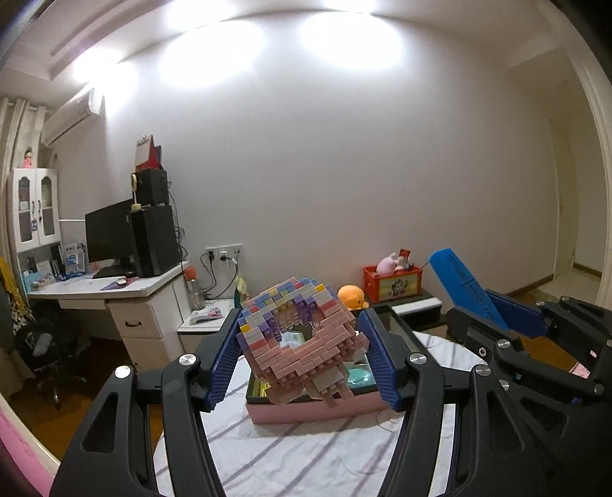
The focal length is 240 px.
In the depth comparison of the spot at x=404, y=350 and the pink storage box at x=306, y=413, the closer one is the spot at x=404, y=350.
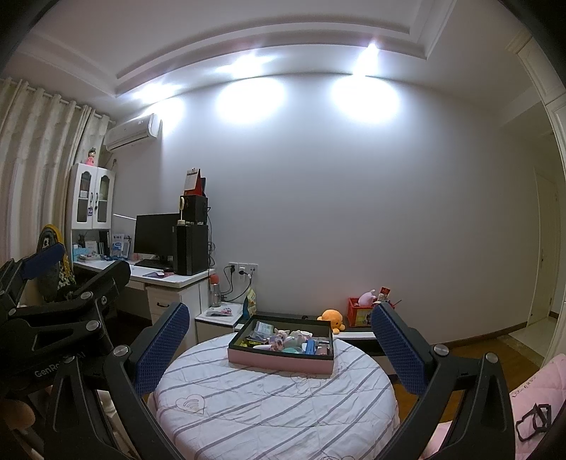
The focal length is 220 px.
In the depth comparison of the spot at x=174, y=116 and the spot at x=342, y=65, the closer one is the spot at x=342, y=65.
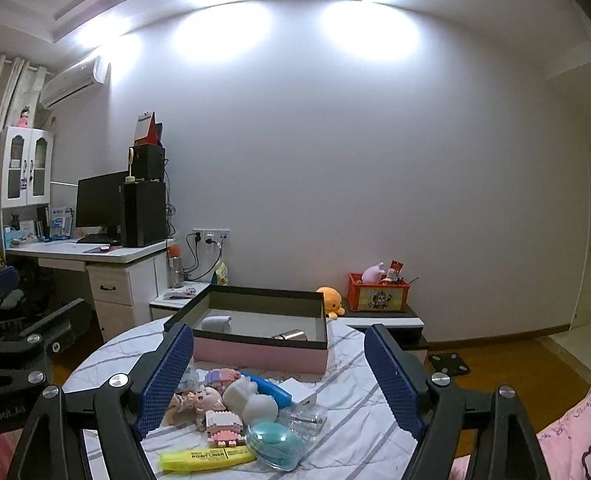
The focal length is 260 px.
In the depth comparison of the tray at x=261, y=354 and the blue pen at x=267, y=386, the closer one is the blue pen.
